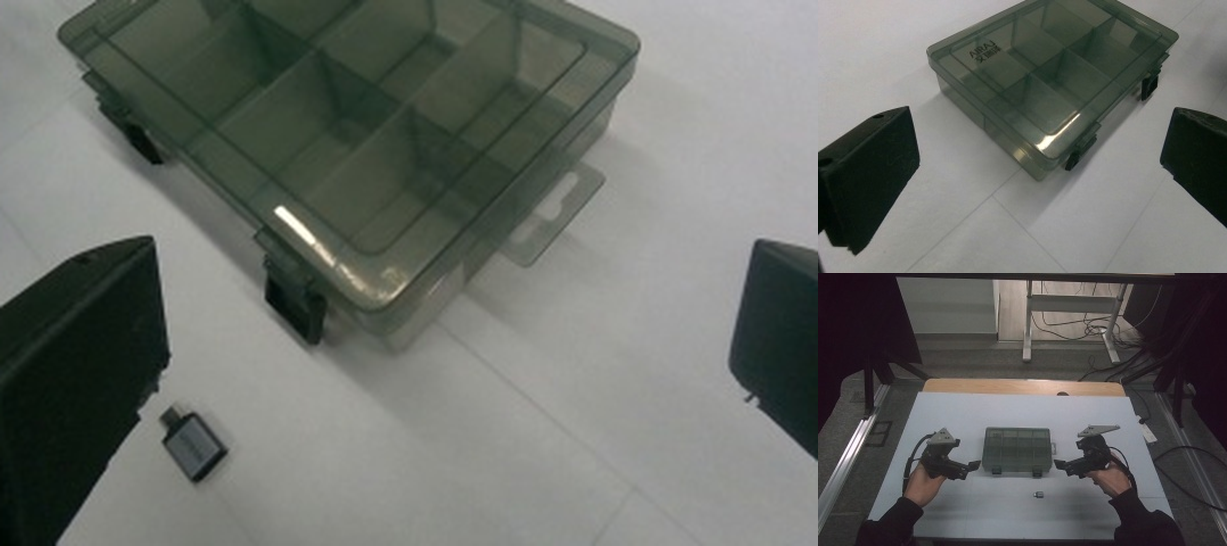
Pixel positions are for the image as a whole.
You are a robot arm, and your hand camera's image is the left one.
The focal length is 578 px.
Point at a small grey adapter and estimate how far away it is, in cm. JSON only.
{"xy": [192, 449], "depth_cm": 19.2}
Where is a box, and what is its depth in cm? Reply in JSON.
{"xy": [351, 110], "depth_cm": 24.7}
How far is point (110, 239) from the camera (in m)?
0.248
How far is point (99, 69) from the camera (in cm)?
23.2
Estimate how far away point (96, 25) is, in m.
0.247
